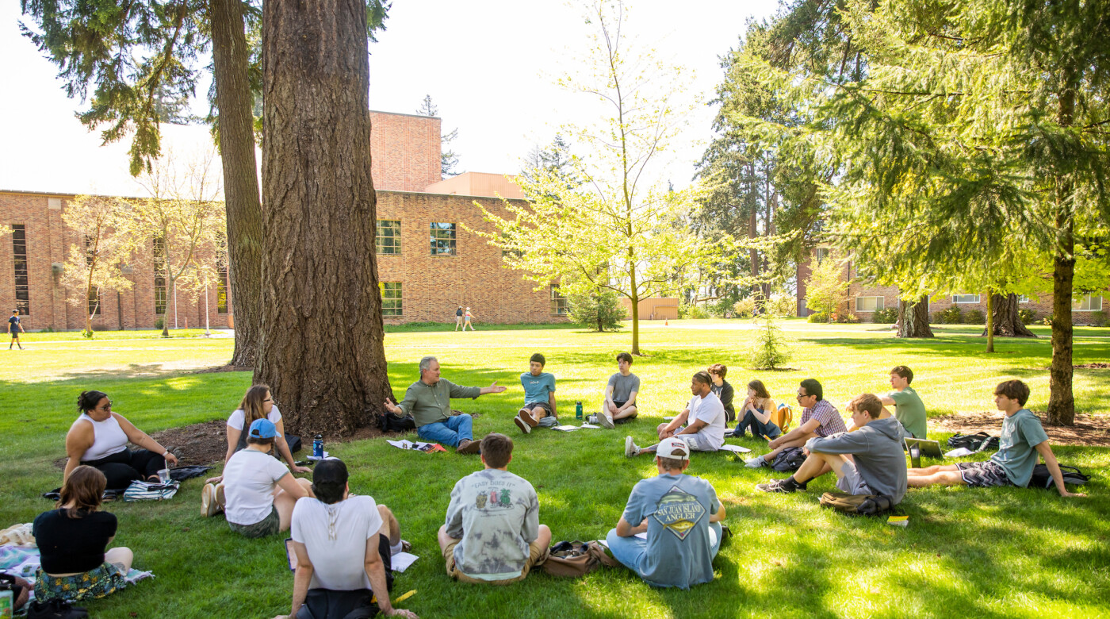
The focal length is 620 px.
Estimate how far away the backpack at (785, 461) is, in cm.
659.0
